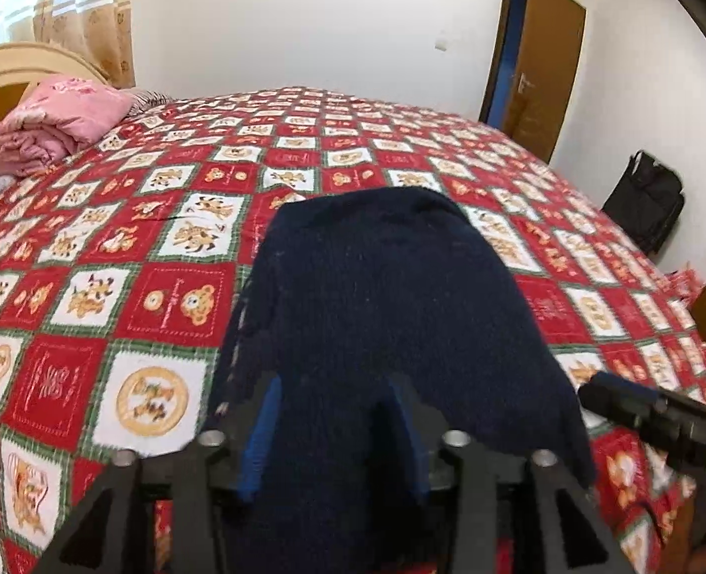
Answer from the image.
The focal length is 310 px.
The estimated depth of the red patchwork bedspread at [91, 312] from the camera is 7.4 inches.
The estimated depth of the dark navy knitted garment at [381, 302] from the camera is 6.9 inches.
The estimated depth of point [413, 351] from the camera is 6.0 inches.
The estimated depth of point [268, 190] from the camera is 15.2 inches.
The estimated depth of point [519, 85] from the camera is 64.4 inches.
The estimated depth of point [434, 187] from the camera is 17.3 inches.
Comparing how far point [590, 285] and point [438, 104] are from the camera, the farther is point [438, 104].
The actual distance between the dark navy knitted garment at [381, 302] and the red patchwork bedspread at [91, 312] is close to 9.4 inches.
